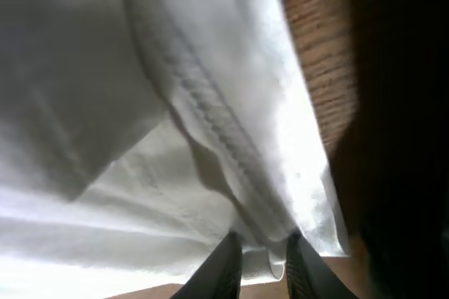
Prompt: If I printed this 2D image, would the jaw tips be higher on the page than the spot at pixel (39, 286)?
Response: yes

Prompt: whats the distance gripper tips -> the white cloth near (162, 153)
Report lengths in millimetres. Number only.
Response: 47

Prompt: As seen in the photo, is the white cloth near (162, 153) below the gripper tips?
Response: no

